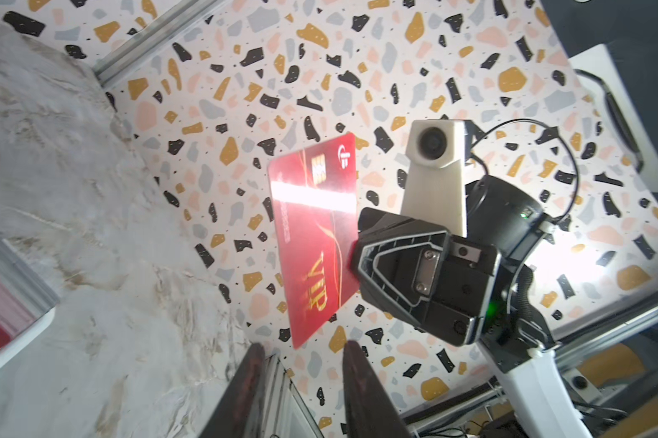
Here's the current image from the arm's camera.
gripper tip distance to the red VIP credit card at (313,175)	6.5 cm
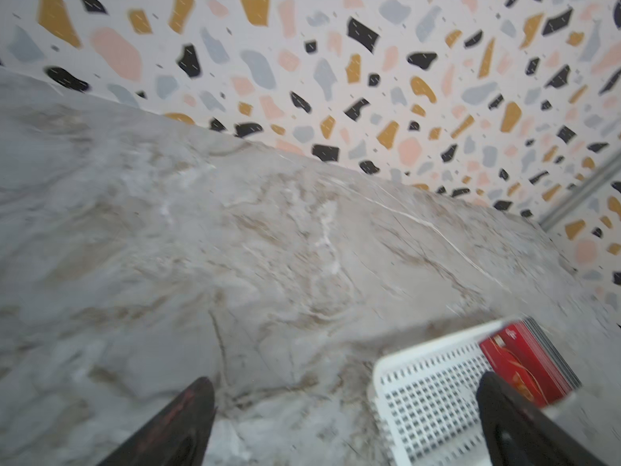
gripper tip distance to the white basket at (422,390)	23.5 cm
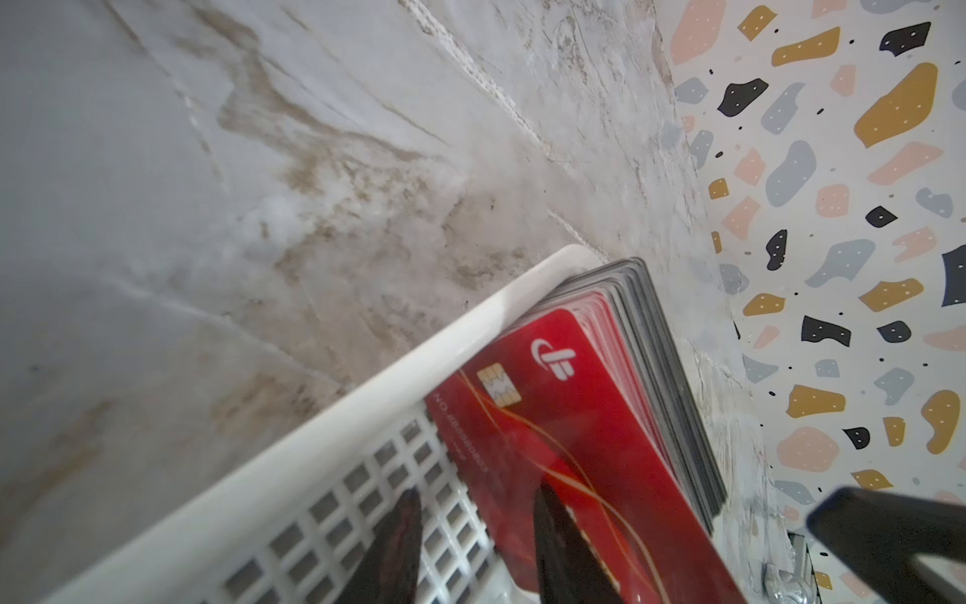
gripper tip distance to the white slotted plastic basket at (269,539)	5.0 cm
